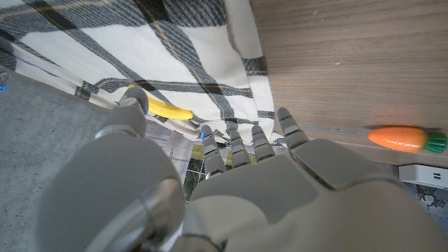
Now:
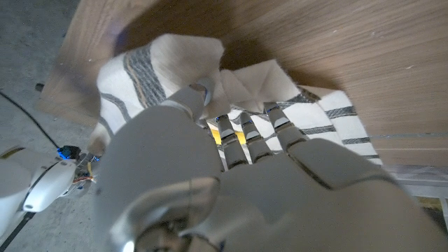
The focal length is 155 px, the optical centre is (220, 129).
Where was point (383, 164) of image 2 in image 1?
hidden
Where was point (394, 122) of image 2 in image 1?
[318, 116]
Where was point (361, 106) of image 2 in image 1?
[297, 95]
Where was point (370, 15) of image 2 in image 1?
out of view
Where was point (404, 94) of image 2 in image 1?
[329, 90]
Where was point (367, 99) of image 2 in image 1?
[302, 89]
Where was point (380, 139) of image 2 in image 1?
[306, 129]
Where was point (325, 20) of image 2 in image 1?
out of view
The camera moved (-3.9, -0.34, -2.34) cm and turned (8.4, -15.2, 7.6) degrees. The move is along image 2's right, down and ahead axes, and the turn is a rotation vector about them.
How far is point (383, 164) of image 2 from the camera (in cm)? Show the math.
Match in image 1: hidden, so can't triangulate
Depth by eye: about 50.4 cm
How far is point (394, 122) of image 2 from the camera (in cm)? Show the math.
Match in image 1: (318, 116)
Lens distortion: small
Without the rotation = (318, 116) rotated by (-8.4, 15.2, -7.6) degrees = (386, 119)
Disparity in x = 386 - 394 = -8 px, too small to triangulate
Depth by eye: about 27.8 cm
